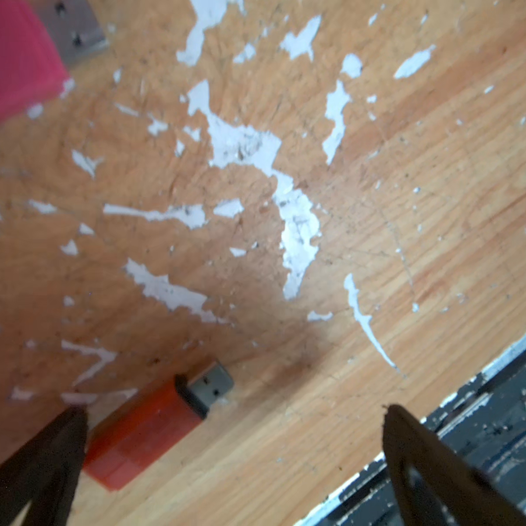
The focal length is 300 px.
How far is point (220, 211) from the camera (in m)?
0.091
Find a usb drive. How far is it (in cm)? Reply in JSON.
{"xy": [154, 426], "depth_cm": 9.8}
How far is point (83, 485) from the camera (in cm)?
10.2
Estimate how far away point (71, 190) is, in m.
0.078
